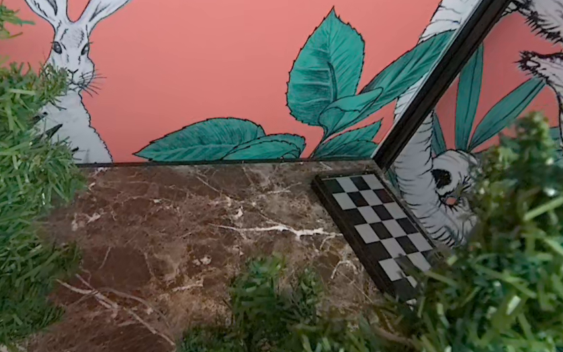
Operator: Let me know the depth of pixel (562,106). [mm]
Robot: Around 761 mm.
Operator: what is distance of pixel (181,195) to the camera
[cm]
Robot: Pixel (181,195) sits about 66.8 cm away.
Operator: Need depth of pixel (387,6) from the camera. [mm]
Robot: Depth: 745 mm.
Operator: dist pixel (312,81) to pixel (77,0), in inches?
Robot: My estimate is 16.0 in.
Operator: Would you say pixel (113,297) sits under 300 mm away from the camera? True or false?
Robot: false
